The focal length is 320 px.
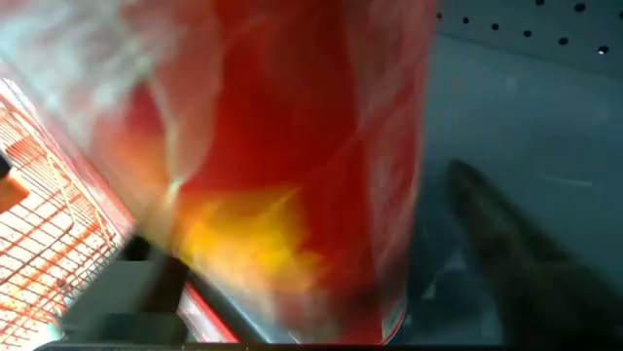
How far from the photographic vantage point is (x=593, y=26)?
216mm

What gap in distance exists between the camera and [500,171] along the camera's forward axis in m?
0.20

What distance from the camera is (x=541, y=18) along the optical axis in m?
0.23

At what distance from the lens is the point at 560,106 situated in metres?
0.22

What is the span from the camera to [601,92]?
219 millimetres

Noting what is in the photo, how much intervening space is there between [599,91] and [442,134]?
0.359 feet

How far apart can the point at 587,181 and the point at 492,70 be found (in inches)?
4.43

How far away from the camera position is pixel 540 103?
0.22 meters

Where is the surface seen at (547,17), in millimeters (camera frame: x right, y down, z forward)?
(173, -115, 229)

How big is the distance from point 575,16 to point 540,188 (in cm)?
12.9

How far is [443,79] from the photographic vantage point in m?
0.26

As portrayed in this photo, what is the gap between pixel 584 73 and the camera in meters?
0.23

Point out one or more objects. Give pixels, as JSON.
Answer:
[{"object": "orange wire grid", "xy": [49, 244]}]

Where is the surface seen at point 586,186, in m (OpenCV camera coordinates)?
(0.162, 0.007, 0.185)

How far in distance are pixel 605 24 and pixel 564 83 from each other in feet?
0.13
